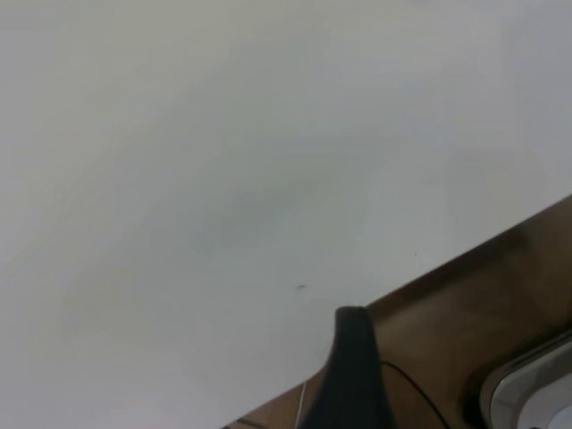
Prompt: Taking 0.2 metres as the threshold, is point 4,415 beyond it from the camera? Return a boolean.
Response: true

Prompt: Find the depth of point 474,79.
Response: I'd estimate 38.4 centimetres.

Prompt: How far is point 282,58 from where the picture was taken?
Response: 41.5 centimetres, roughly.

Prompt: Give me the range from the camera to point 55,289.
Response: 39.7 centimetres, roughly.

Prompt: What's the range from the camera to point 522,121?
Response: Looks like 37.0 centimetres.

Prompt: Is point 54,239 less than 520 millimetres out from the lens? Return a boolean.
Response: true

